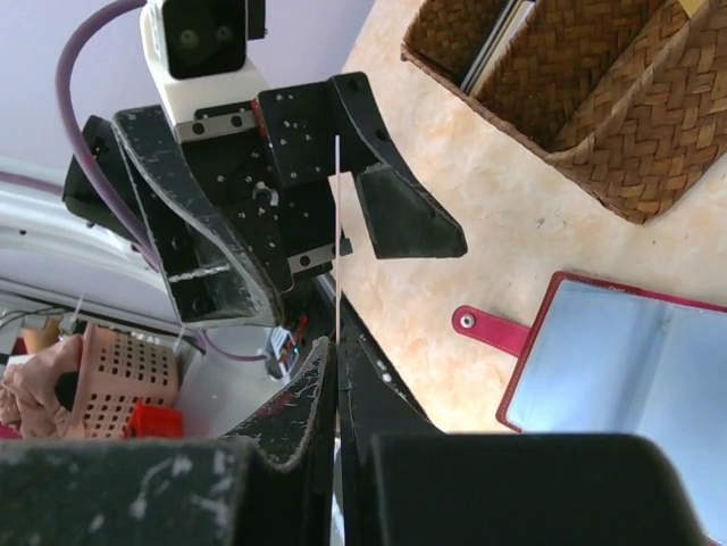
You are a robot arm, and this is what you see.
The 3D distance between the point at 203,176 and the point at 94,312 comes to 69 cm.
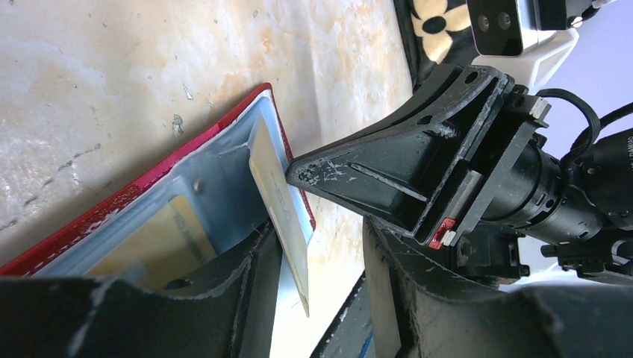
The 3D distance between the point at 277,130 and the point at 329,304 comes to 15 cm.
